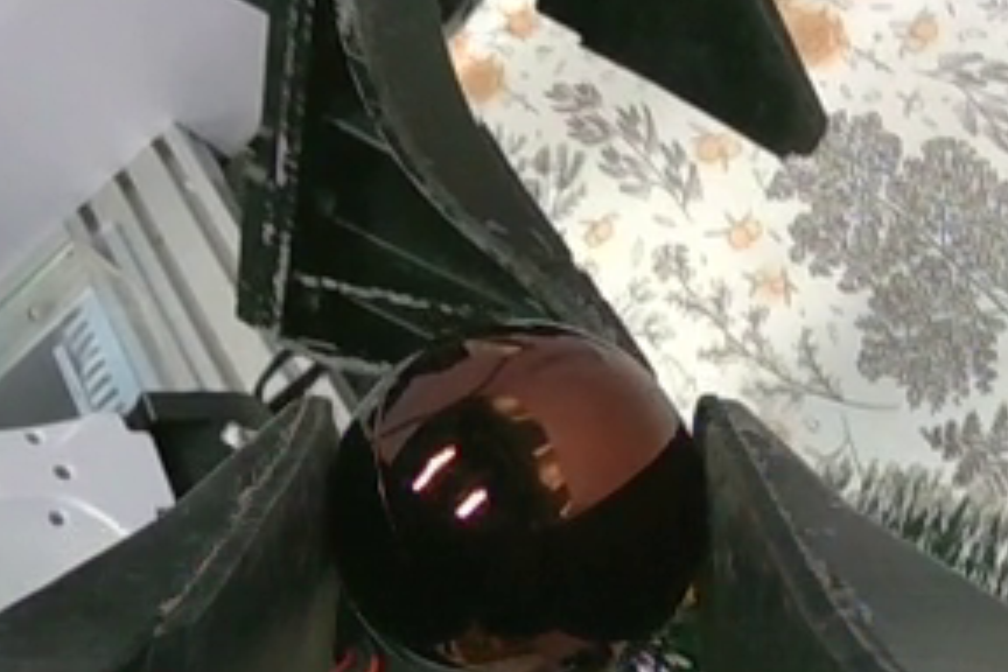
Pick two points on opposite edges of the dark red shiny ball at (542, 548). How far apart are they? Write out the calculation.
True size ≈ 3.3 cm
Edge pixels: (414, 361), (614, 653)
Size in the image = sqrt((614 - 414)^2 + (653 - 361)^2) = 354 px
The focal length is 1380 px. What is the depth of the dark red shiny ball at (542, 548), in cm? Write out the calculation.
Distance from the camera = focal length * true size / size in the image = 1380 * 3.3 / 354 = 12.9 cm
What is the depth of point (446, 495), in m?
0.122
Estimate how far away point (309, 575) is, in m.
0.094
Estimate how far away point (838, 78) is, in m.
0.606
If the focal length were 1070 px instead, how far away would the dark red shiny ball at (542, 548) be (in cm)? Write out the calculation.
Distance from the camera = focal length * true size / size in the image = 1070 * 3.3 / 354 = 10.0 cm
